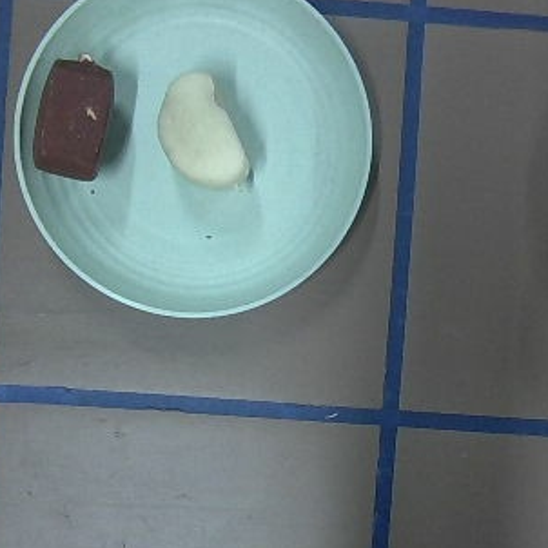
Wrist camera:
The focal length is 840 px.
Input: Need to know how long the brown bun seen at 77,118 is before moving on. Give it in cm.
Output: It comes to about 6.4 cm.
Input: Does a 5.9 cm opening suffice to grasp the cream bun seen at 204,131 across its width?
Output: Yes.
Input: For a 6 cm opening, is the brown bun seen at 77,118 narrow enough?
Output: Yes.
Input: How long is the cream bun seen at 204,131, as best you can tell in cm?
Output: I'd say 6.3 cm.
